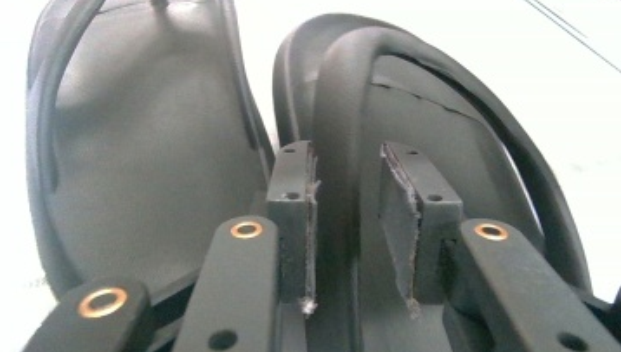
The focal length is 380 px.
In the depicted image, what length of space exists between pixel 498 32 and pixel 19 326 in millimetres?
377

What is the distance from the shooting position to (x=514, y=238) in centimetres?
7.1

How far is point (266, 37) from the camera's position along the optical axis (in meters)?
0.279

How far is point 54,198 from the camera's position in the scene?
5.53 inches

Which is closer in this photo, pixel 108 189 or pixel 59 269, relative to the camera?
pixel 59 269

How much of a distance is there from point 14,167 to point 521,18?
0.406m

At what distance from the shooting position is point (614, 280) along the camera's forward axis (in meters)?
0.182

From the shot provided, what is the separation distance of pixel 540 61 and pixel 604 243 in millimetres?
171

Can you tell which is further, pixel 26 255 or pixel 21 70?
pixel 21 70

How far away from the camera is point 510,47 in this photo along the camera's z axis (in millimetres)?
312

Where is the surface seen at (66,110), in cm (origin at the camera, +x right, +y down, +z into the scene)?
(-11.0, -3.0, 17.4)

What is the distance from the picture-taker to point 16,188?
6.97 inches

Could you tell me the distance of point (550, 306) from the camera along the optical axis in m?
0.054

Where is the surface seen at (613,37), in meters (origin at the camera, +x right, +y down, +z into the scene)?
(0.291, -0.133, 0.352)

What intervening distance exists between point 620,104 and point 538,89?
0.065m

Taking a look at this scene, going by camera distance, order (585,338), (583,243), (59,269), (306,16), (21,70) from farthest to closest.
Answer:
1. (306,16)
2. (21,70)
3. (583,243)
4. (59,269)
5. (585,338)

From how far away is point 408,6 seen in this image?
337 millimetres
